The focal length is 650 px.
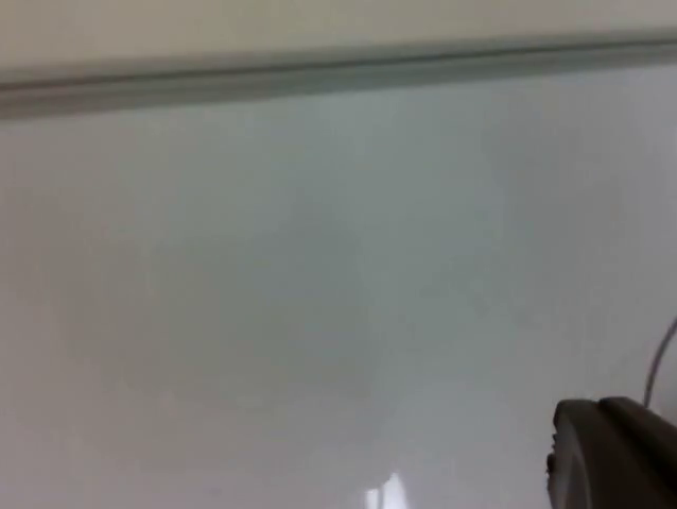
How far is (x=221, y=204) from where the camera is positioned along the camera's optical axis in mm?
235

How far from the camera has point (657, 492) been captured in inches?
3.33

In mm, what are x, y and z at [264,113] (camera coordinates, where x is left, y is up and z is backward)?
(28, 53, -246)

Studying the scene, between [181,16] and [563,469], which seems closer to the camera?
[563,469]

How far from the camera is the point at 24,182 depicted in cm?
21.9

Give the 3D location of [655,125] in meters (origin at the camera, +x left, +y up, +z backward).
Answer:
(-0.143, 0.058, -0.296)

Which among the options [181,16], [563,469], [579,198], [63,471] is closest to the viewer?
[563,469]

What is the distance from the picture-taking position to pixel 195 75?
0.792 feet

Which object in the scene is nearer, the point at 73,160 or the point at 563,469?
the point at 563,469

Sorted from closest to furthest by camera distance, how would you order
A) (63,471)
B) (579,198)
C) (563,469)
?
(563,469), (63,471), (579,198)

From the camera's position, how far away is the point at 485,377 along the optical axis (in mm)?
249

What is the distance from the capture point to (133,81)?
23.4 centimetres

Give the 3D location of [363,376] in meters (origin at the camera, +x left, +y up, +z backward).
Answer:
(-0.009, -0.045, -0.236)

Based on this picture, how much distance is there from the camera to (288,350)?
0.231m

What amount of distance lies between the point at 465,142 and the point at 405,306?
0.074 m

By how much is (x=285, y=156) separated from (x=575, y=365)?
0.141 metres

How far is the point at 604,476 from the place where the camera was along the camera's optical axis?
89 millimetres

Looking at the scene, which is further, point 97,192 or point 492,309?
point 492,309

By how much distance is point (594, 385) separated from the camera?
0.261 metres

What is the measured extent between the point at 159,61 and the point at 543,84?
0.160 meters

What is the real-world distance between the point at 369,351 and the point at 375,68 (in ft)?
0.368

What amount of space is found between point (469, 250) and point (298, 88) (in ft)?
0.301

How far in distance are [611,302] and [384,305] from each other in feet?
0.327
